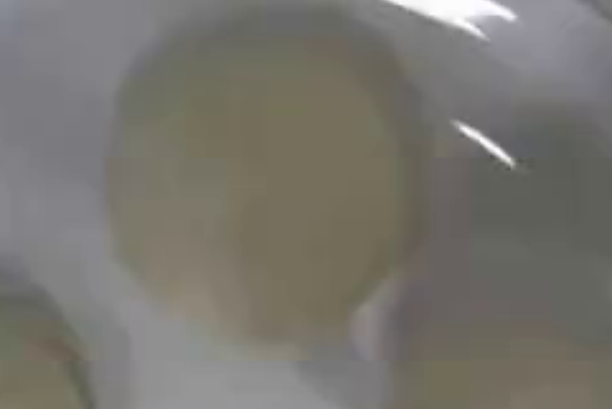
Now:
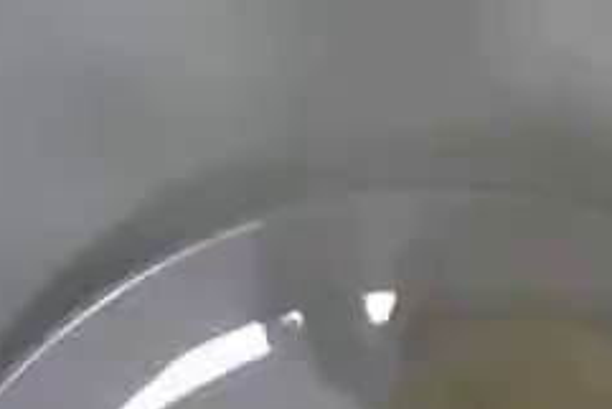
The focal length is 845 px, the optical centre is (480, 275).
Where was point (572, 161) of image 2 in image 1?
out of view
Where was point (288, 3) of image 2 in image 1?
out of view
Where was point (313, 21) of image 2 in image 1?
out of view
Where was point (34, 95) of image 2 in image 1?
out of view
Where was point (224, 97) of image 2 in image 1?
out of view
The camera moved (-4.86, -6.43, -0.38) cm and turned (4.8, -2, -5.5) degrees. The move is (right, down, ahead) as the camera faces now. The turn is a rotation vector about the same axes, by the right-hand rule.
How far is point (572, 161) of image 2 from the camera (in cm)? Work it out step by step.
Same point in image 1: out of view, so can't triangulate
Depth by eye ≈ 26.8 cm
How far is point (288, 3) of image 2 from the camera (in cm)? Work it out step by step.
Same point in image 1: out of view, so can't triangulate
Depth by eye ≈ 26.6 cm
